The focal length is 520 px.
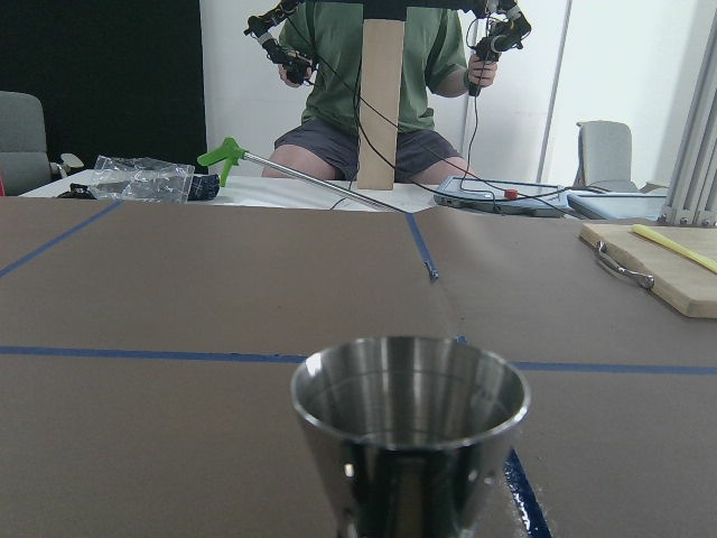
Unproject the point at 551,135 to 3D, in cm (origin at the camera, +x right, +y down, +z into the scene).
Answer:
(97.4, -69.2, 263.4)

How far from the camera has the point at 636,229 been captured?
626mm

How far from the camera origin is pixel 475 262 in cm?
56.3

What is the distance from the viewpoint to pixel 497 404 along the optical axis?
204 millimetres

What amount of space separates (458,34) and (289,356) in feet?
4.923

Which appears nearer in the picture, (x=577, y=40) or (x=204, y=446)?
(x=204, y=446)

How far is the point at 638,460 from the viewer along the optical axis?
0.283 metres

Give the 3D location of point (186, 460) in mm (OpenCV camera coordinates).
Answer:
(-89, 97, 268)

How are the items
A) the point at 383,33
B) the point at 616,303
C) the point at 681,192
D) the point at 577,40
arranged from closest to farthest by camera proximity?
the point at 616,303 → the point at 681,192 → the point at 383,33 → the point at 577,40

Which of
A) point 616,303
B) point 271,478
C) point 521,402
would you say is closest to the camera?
point 521,402

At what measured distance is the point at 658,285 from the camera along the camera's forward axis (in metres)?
0.497

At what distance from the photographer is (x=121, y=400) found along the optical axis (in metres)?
0.311

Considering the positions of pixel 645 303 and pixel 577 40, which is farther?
pixel 577 40

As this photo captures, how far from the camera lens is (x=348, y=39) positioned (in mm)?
1509

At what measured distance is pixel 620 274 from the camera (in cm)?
54.1

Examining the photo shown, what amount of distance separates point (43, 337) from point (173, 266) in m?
0.155

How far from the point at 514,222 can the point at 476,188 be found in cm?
55.3

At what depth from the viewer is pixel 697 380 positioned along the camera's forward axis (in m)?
0.361

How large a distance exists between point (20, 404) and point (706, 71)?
0.782 metres

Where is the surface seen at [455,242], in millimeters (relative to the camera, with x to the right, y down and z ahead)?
(115, -35, 621)

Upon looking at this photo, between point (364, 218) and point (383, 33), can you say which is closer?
point (364, 218)

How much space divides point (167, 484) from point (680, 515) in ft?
0.810

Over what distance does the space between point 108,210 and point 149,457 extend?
1.668ft
